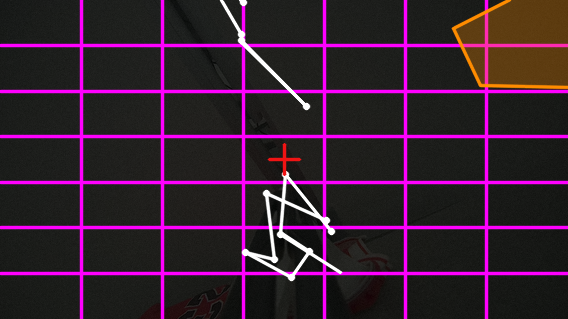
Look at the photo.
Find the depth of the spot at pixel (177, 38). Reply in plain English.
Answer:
The estimated depth of the spot at pixel (177, 38) from the camera is 0.341 meters.
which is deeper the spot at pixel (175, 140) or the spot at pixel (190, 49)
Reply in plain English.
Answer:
Between the spot at pixel (190, 49) and the spot at pixel (175, 140), the one that lies farther from the camera is the spot at pixel (175, 140).
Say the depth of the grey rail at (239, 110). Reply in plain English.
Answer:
The grey rail at (239, 110) lies at roughly 0.395 meters from the camera.
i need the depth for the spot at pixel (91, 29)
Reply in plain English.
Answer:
The z-distance from the camera to the spot at pixel (91, 29) is 0.329 meters.
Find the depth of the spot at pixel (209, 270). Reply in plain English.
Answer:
Along the camera's viewing axis, the spot at pixel (209, 270) is 0.565 meters out.
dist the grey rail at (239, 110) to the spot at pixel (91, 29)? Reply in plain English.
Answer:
The straight-line distance between the grey rail at (239, 110) and the spot at pixel (91, 29) is 0.260 meters.
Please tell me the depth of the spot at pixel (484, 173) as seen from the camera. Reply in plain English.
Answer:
The camera is separated from the spot at pixel (484, 173) by 0.458 meters.
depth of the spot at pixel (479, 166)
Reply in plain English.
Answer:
The spot at pixel (479, 166) appears at a camera distance of 0.452 meters.
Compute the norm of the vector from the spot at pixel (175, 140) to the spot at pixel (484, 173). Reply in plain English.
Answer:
Going straight from the spot at pixel (175, 140) to the spot at pixel (484, 173) covers 0.642 meters.
